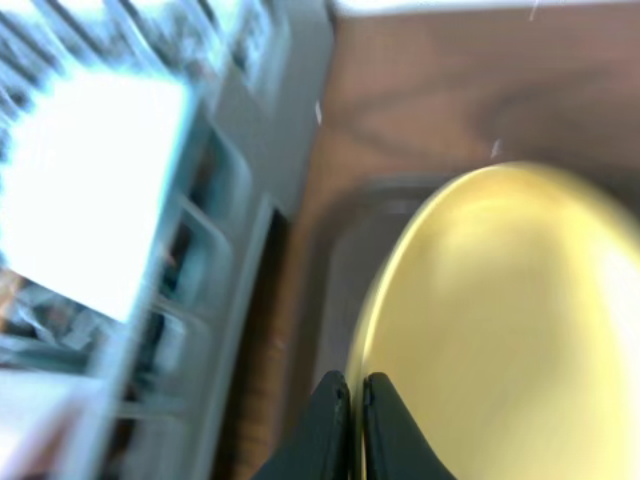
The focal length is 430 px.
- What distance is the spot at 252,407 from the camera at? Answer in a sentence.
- Looking through the camera, the spot at 252,407 is about 9.1 inches away.
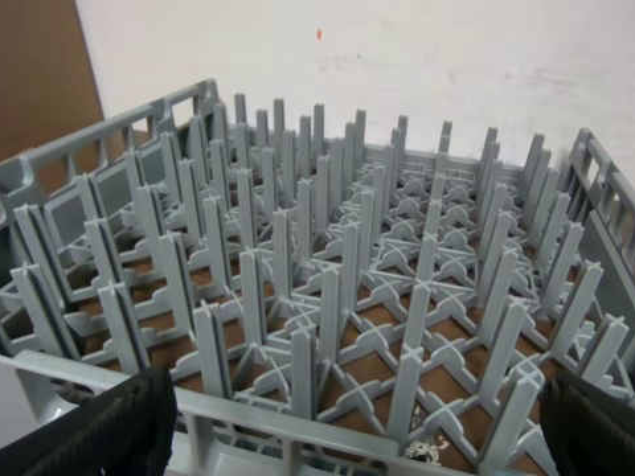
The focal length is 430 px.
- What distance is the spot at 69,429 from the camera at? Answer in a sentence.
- Looking through the camera, the spot at 69,429 is about 2.7 inches away.
